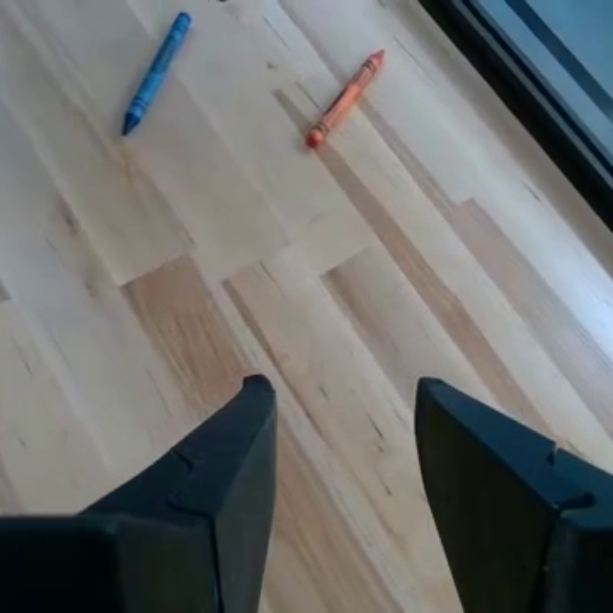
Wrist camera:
If the camera pans left, does the blue crayon seen at x=160, y=67 leave the frame later or earlier than whatever is at the centre right now?
later
Gust hitting the blue crayon seen at x=160, y=67 on its centre-facing side: would it move left or right in the photo?
left
